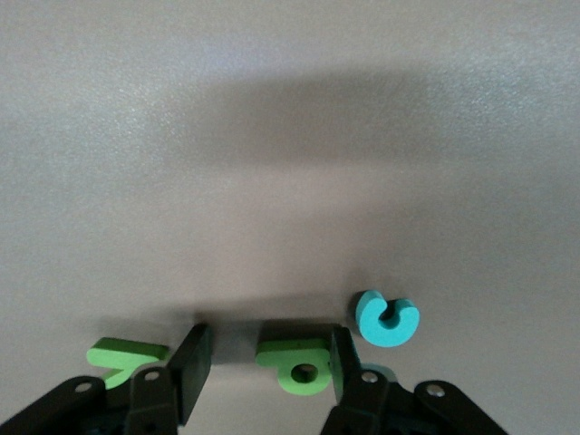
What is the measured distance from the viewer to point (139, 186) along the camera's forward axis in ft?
0.44

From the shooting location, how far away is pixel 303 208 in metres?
0.14

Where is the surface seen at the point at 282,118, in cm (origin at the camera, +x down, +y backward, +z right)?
(-3.8, -13.0, -0.4)

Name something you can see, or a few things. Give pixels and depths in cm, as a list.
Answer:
- teal C-shaped letter (386, 320): 15.2 cm
- green letter (300, 364): 15.7 cm

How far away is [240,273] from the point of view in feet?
0.48

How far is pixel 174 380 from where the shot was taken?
11.8 cm

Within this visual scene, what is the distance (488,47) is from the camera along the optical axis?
0.12m

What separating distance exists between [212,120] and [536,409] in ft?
0.66

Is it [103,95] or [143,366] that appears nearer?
[103,95]

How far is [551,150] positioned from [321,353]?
0.403 feet

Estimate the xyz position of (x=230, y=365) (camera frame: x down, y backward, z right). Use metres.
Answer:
(0.065, -0.158, -0.028)

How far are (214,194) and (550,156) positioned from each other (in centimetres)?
13.2

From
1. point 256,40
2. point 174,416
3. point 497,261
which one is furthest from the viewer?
point 497,261

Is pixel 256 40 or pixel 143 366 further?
pixel 143 366

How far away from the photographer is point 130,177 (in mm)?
134

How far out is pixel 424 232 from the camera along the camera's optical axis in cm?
14.3

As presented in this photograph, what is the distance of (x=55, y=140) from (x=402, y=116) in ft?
0.42

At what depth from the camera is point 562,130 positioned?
13.4cm
